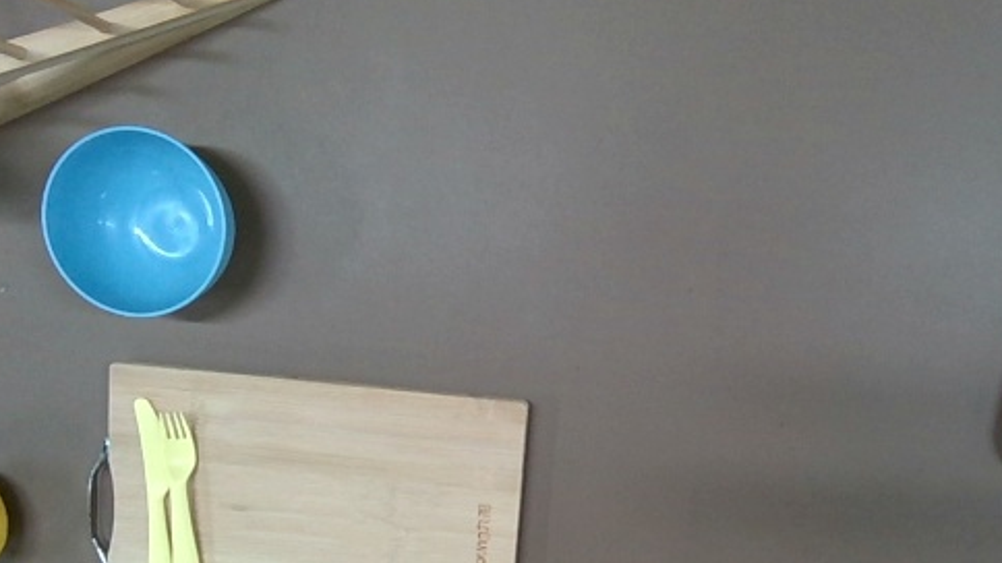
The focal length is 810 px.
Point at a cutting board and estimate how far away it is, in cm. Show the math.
Location: (355, 510)
Endpoints: (114, 507), (516, 545)
Span in pixels = √((516 − 114)² + (545 − 507)²) = 404 px
Real span ≈ 32.3 cm
Distance from the camera = focal length × real span ÷ span in pixels = 810 × 32.3 ÷ 404 = 64.8 cm
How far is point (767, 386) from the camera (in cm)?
63.1
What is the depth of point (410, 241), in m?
0.618
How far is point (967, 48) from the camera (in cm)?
59.8
